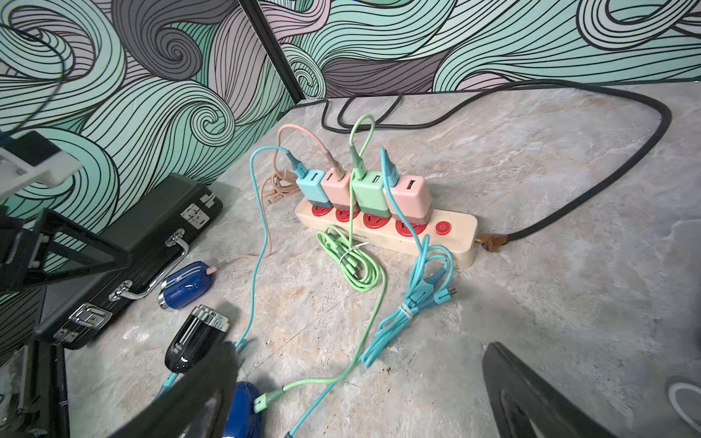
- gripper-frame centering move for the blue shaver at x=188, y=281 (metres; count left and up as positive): (0.251, -0.154)
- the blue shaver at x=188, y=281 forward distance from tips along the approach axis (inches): 8.6
